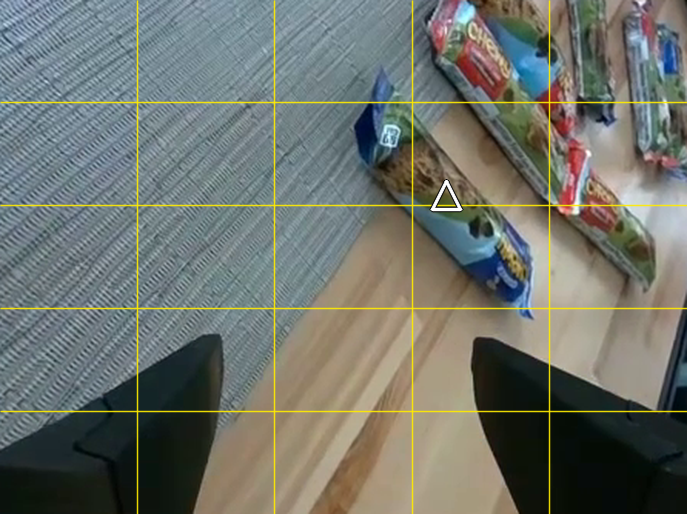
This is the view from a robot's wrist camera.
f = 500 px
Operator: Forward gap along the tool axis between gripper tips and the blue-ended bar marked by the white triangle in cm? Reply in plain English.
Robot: The along-axis distance from the fingertips to the blue-ended bar marked by the white triangle works out to 10 centimetres.
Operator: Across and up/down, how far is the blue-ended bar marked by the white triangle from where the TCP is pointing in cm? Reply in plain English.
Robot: For the TCP to aim directly at the blue-ended bar marked by the white triangle, the required in-plane correction is 4 centimetres right and 2 centimetres up.
